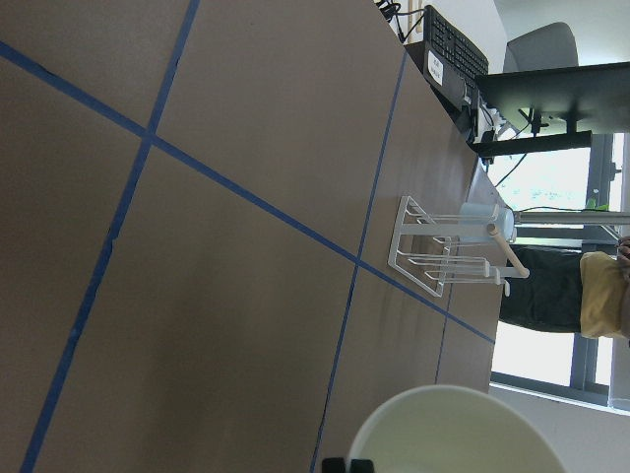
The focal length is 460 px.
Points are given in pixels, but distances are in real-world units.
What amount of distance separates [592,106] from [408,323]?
27.60 inches

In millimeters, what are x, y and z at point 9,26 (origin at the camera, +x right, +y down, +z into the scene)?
(-226, -157, 335)

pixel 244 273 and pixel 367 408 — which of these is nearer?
pixel 244 273

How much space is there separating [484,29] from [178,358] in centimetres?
144.7

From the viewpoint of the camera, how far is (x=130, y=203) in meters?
0.418

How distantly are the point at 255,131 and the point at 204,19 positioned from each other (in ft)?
0.420

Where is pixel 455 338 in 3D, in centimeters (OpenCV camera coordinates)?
(32.8, 23.3, 107.7)

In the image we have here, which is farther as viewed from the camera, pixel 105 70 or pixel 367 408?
pixel 367 408

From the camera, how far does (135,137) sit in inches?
16.49

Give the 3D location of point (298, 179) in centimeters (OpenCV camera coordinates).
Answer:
(-2.2, -7.8, 60.5)

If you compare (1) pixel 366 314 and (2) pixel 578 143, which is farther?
(2) pixel 578 143

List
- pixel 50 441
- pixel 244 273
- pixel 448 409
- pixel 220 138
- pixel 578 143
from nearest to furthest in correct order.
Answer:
1. pixel 448 409
2. pixel 50 441
3. pixel 220 138
4. pixel 244 273
5. pixel 578 143

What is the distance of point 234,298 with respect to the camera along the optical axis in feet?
1.716

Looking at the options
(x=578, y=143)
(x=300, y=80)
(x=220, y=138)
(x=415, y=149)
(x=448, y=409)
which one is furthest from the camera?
(x=578, y=143)

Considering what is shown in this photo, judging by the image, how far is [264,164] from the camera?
0.552 meters

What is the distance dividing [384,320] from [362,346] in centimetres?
7.6

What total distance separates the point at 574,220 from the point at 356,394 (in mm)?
936

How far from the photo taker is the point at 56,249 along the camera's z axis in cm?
36.9

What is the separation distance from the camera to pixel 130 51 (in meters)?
0.411

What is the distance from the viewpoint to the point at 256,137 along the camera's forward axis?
21.24 inches

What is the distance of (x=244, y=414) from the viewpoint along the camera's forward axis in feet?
1.781

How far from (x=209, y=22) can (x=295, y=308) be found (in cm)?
35.6

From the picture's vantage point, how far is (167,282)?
452mm
